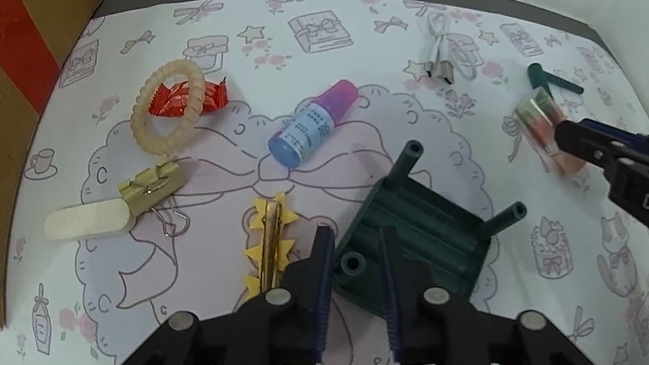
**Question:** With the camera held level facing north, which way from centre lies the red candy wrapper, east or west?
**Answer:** west

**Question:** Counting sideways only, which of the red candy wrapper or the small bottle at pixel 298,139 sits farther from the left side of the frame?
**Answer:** the small bottle

